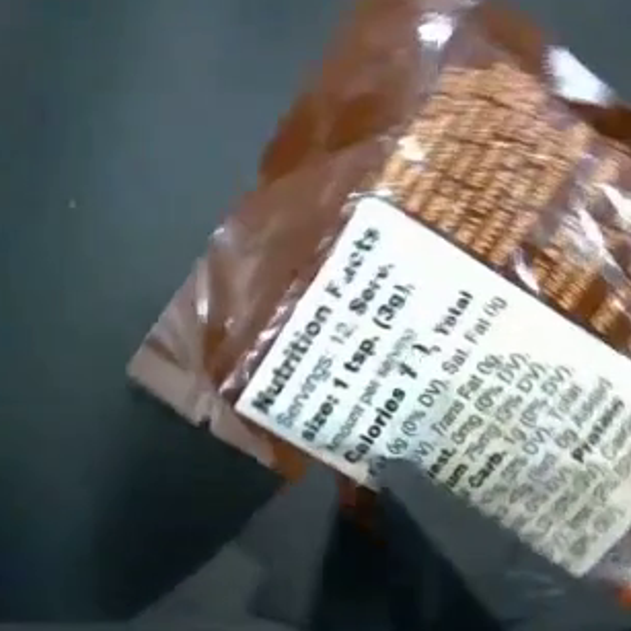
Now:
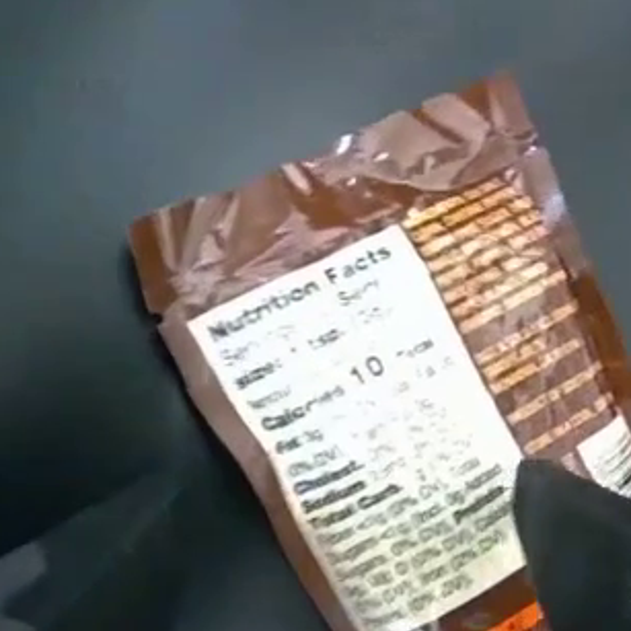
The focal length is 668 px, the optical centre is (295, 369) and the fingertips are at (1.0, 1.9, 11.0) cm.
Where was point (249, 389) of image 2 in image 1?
[319, 436]
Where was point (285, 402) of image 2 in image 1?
[356, 430]
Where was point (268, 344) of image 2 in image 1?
[313, 389]
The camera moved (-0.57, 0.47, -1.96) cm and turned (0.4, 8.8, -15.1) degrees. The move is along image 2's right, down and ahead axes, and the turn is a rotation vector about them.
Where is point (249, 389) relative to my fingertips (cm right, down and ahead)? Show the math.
Same point in image 1: (319, 436)
Lens distortion: small
Corrected for the turn = (319, 436) rotated by (-0.4, -8.8, 15.1) degrees = (198, 432)
Shift in x = 198 - 249 = -51 px
Pixels from centre = 198 - 295 = -97 px
Depth = (focal length * move right - pixels from centre * move ahead) / shift = (668 * (-0.57) - (-97) * (-1.96)) / (-51) = (-380.76 - 190.12) / (-51) = -570.88 / (-51) = 11.2 cm
Right of the camera = (x - centre x) * depth / focal length = (249 - 295) * 11.2 / 668 = -0.8 cm
Down from the camera = (y - centre y) * depth / focal length = (389 - 369) * 11.2 / 668 = 0.3 cm
Offset = (right, down, depth) - fingertips = (-0.8, 0.3, 11.2) - (1.0, 1.9, 11.0) = (-1.8, -1.6, 0.2) cm
Between the fingers? maybe
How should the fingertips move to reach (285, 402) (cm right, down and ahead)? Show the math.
Same point in image 1: (356, 430)
Lens distortion: small
Corrected for the turn = (356, 430) rotated by (-0.4, -8.8, 15.1) degrees = (236, 435)
Shift in x = 236 - 285 = -49 px
Pixels from centre = 236 - 295 = -59 px
Depth = (focal length * move right - pixels from centre * move ahead) / shift = (668 * (-0.57) - (-59) * (-1.96)) / (-49) = (-380.76 - 115.64) / (-49) = -496.4 / (-49) = 10.1 cm
Right of the camera = (x - centre x) * depth / focal length = (285 - 295) * 10.1 / 668 = -0.2 cm
Down from the camera = (y - centre y) * depth / focal length = (402 - 369) * 10.1 / 668 = 0.5 cm
Offset = (right, down, depth) - fingertips = (-0.2, 0.5, 10.1) - (1.0, 1.9, 11.0) = (-1.2, -1.4, -0.9) cm
Between the fingers? maybe
